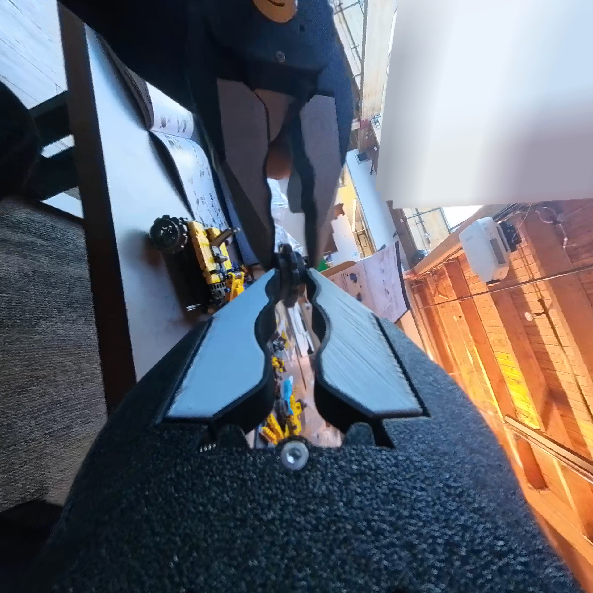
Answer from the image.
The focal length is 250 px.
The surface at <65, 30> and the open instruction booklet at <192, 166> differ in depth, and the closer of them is the surface at <65, 30>.
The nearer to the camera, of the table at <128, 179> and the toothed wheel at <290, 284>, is the toothed wheel.
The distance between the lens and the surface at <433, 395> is three inches.
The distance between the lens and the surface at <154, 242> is ten inches.
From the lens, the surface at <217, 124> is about five inches away.
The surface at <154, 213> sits eleven inches from the camera.
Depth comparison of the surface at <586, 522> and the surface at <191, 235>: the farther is the surface at <586, 522>.
